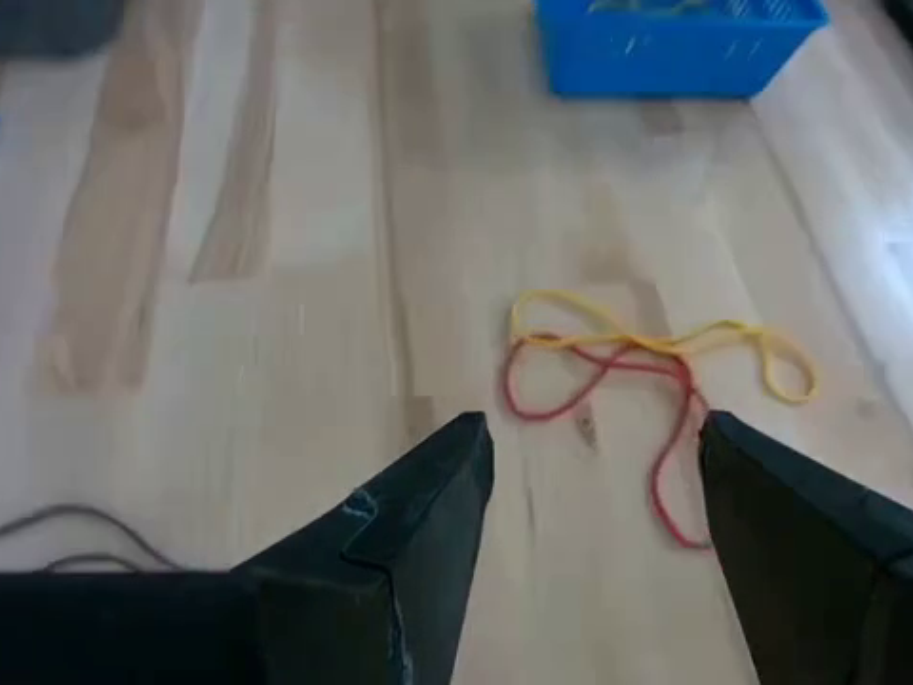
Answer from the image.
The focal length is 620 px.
Is the gap between the fingertips and the blue basket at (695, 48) smaller than 0.14 m? (Y/N)
N
